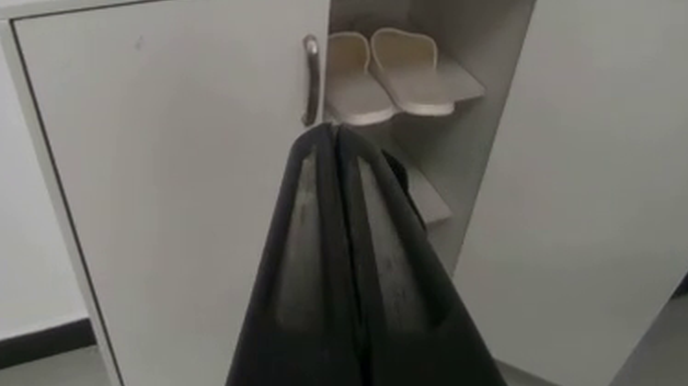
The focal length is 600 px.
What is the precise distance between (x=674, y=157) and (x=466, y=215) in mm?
257

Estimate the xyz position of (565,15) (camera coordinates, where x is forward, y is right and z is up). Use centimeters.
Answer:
(59.6, 21.1, 17.1)

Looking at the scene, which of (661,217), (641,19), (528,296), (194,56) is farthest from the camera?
(528,296)

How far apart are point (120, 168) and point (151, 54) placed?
0.353 feet

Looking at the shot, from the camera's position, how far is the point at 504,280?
83.8cm

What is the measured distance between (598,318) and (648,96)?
33.7 centimetres

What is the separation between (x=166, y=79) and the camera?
457 millimetres

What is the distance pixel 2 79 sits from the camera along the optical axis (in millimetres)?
672

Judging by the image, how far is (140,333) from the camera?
643mm

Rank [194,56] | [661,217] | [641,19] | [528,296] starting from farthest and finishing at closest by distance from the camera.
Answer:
[528,296] > [661,217] > [641,19] > [194,56]

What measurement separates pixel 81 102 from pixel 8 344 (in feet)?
2.31

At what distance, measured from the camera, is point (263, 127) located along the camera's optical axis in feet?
1.75

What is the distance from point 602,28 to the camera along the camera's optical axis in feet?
1.95

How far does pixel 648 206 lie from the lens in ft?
2.30

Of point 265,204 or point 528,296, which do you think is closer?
point 265,204

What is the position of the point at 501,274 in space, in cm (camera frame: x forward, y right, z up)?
(83.5, 20.7, -10.9)

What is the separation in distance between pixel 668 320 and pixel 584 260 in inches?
28.05

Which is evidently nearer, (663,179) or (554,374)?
(663,179)

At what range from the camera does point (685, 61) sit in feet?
1.93

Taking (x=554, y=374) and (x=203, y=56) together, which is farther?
(x=554, y=374)

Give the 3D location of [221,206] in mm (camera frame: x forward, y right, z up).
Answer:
(575, -120, -13)

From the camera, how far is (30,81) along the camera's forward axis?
1.327 ft

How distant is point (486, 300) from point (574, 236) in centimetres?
17.4
